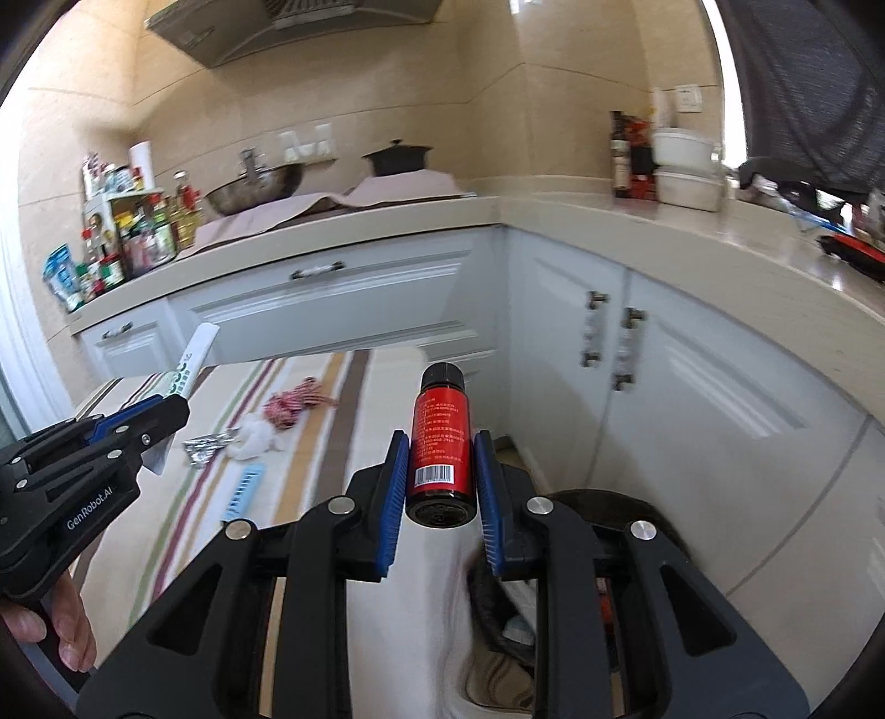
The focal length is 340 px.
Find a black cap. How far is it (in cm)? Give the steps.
Position in the image: (442, 375)
Opposite edges: (422, 376), (463, 376)
Span in pixels = 463 - 422 = 41 px
Physical span ≈ 1.7 cm
Distance = focal length * physical span / span in pixels = 340 * 1.7 / 41 = 14.1 cm
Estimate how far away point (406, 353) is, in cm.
47.0
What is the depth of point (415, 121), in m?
1.019
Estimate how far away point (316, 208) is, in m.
0.662
